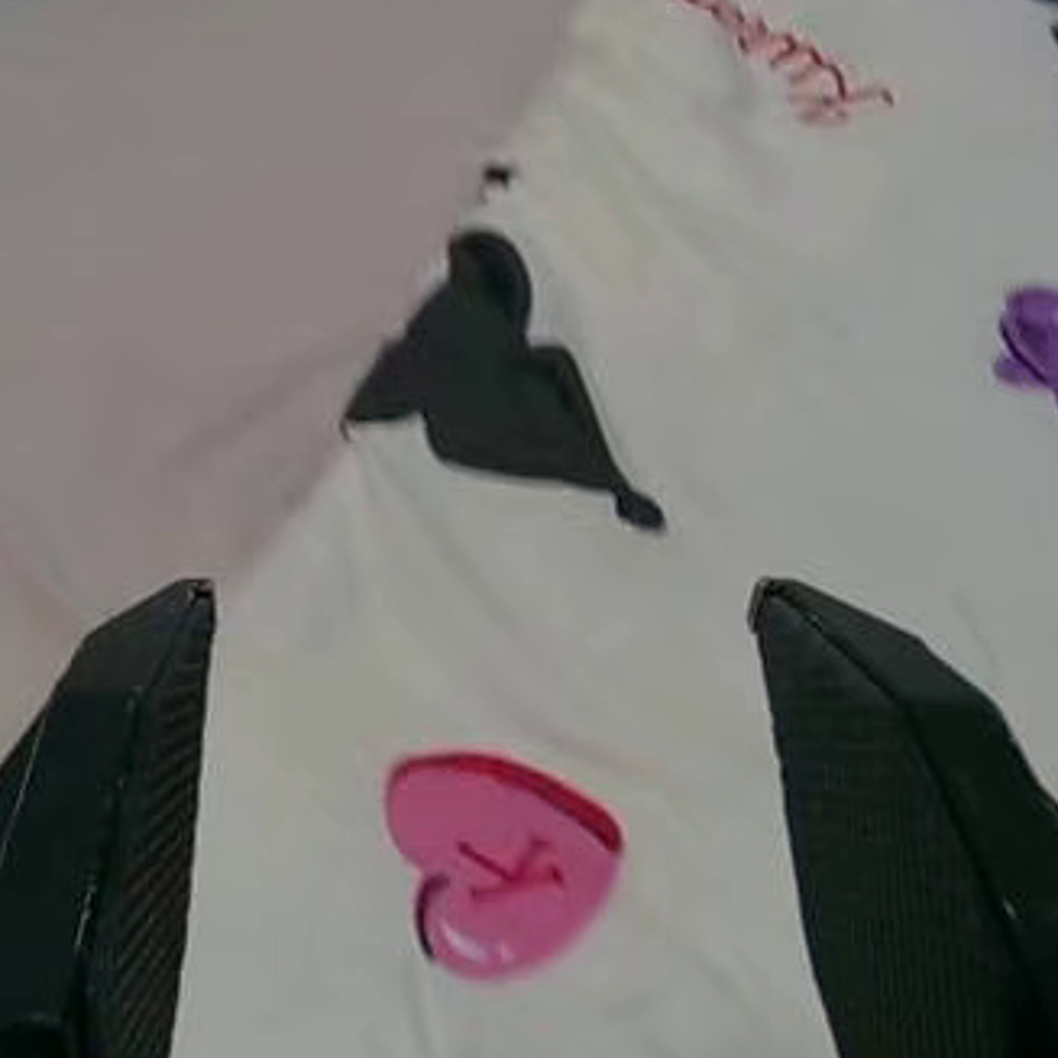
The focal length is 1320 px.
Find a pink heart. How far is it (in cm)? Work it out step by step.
Location: (499, 862)
Endpoints: (504, 761), (504, 978)
Apparent size = 978 - 761 = 217 px
True size: about 6.1 cm
Distance from the camera = focal length * true size / apparent size = 1320 * 6.1 / 217 = 37.1 cm
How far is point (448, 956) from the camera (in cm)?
33.9
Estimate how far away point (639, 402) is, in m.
0.473
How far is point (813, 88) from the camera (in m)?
0.588
